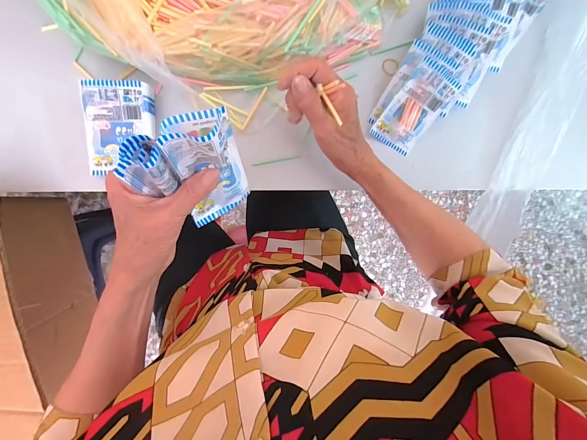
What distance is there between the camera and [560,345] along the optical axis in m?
0.231

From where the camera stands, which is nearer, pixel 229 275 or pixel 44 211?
pixel 229 275

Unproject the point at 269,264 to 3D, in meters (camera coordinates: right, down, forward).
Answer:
(-0.033, 0.060, 0.387)

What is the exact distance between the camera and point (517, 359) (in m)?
0.212

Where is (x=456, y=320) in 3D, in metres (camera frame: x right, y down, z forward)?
(0.160, 0.099, 0.283)

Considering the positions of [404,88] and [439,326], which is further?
[404,88]

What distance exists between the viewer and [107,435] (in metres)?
0.192

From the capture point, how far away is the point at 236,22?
12.10 inches

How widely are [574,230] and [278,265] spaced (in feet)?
5.172

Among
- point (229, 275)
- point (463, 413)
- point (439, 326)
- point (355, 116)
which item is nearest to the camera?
point (463, 413)

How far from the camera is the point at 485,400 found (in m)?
0.174

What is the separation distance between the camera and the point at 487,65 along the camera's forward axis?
35.8 centimetres

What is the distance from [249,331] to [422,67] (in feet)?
1.136

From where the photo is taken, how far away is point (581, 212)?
1.272 m

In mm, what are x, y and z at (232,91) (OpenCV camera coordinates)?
(-76, -160, 359)

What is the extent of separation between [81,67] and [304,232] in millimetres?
371

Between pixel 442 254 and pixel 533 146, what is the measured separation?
0.222m

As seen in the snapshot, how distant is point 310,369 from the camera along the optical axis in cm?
20.2

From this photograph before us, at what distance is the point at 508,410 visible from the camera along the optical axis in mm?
161

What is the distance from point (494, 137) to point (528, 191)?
0.286 ft

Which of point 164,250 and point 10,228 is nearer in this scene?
point 164,250

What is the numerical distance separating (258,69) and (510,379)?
0.361 meters

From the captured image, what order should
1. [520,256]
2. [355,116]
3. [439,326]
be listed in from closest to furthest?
[439,326], [355,116], [520,256]
